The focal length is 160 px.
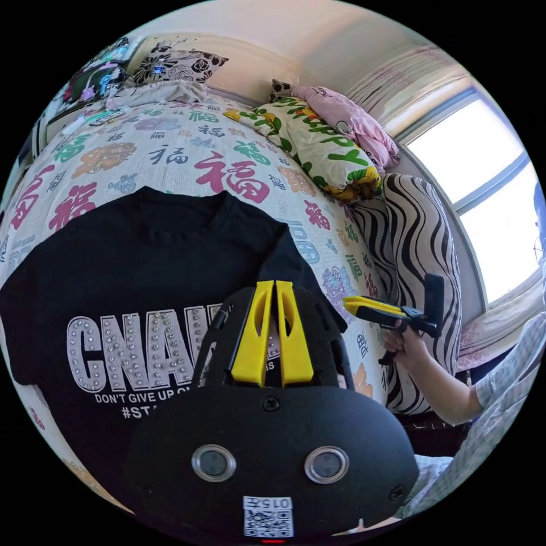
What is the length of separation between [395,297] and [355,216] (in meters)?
0.503

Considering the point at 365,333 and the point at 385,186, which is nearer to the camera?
the point at 365,333

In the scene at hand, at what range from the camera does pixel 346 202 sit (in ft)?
2.793

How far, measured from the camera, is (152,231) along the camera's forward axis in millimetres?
215

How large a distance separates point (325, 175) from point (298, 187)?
202 millimetres

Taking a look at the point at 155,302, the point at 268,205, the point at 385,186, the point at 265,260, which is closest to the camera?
the point at 155,302

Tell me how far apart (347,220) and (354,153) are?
36.6cm

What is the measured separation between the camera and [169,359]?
0.589ft

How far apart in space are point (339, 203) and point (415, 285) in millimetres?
587

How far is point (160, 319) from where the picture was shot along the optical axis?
7.49 inches

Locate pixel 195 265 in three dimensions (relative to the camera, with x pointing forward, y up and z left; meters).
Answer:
(0.246, 0.022, 0.134)

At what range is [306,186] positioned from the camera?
2.091ft

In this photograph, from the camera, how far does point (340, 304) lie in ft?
1.432

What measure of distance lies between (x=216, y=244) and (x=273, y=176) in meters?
0.400

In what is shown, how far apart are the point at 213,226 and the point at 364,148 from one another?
38.41 inches

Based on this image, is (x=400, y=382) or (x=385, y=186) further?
(x=385, y=186)

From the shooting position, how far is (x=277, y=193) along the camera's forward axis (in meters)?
0.473

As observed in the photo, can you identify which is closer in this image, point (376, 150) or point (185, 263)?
point (185, 263)

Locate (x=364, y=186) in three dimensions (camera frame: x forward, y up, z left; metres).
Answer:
(0.802, 0.574, -0.553)

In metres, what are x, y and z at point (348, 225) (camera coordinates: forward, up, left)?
(0.740, 0.272, -0.374)

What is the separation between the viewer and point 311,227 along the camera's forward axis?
0.504 meters

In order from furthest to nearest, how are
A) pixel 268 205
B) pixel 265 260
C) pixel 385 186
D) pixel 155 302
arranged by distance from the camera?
1. pixel 385 186
2. pixel 268 205
3. pixel 265 260
4. pixel 155 302

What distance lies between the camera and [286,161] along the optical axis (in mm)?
652
